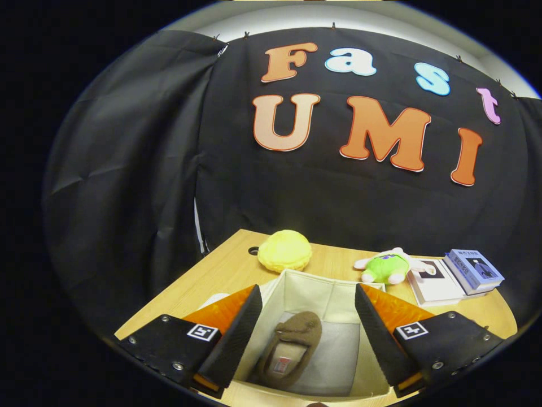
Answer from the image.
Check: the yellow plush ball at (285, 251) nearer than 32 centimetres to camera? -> No
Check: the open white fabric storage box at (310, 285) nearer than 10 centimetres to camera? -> No
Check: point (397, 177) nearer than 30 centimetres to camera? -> No
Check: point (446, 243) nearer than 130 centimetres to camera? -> Yes
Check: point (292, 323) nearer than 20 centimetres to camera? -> No
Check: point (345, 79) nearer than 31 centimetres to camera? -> No
